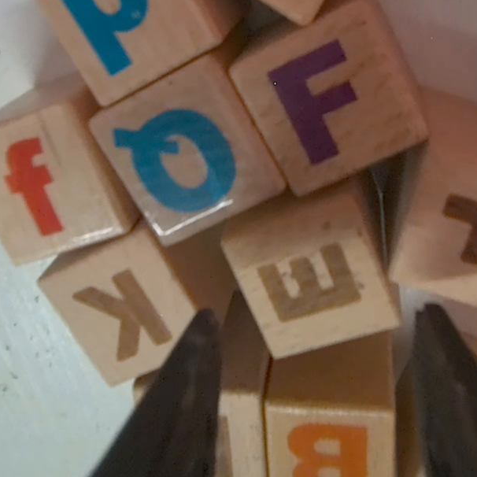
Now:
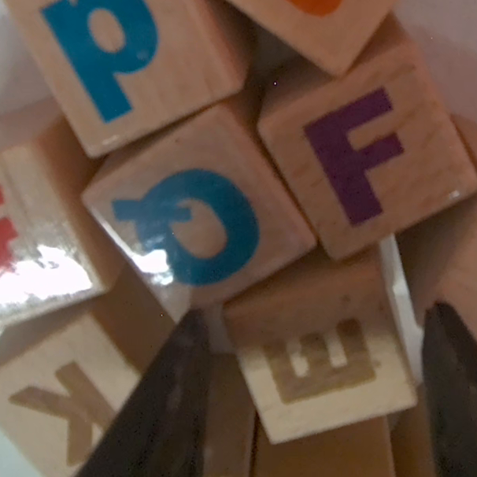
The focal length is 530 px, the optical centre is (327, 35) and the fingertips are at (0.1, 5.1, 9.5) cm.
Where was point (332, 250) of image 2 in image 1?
[295, 186]
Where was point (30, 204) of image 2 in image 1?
[63, 154]
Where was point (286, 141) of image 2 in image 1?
[253, 85]
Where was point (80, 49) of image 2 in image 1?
[85, 13]
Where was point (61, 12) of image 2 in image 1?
out of view
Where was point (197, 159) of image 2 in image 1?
[184, 100]
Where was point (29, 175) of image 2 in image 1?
[62, 129]
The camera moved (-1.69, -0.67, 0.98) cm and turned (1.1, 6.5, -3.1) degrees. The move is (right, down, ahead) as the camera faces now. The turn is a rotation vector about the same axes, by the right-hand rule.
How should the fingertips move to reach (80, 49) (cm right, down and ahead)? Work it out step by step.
Match in image 1: (85, 13)
Lens distortion: small
Corrected for the turn = (85, 13) rotated by (-1.1, -6.5, 3.1) degrees = (10, 7)
Shift in x = 10 − 80 = -70 px
Pixels from centre = 10 − 327 = -317 px
Depth = (focal length × move right − pixels from centre × move ahead) ÷ shift = (530 × (-1.69) − (-317) × 0.98) ÷ (-70) = (-895.7 − (-310.66)) ÷ (-70) = -585.04 ÷ (-70) = 8.4 cm
Right of the camera = (x − centre x) × depth ÷ focal length = (80 − 327) × 8.4 ÷ 530 = -3.9 cm
Down from the camera = (y − centre y) × depth ÷ focal length = (49 − 35) × 8.4 ÷ 530 = 0.2 cm
From the fingertips = (right, down, depth) − fingertips = (-3.9, 0.2, 8.4) − (0.1, 5.1, 9.5) = (-4.0, -4.9, -1.1) cm
If I closed now, would that point be between the fingertips? no
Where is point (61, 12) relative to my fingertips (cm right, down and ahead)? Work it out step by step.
Match in image 1: out of view, so can't triangulate
Estimated depth ≈ 8.3 cm
Right of the camera = (x − centre x) × depth ÷ focal length = (61 − 327) × 8.3 ÷ 530 = -4.2 cm
Down from the camera = (y − centre y) × depth ÷ focal length = (12 − 35) × 8.3 ÷ 530 = -0.4 cm
From the fingertips = (right, down, depth) − fingertips = (-4.2, -0.4, 8.3) − (0.1, 5.1, 9.5) = (-4.3, -5.5, -1.2) cm
If I closed now, would that point be between the fingertips? no
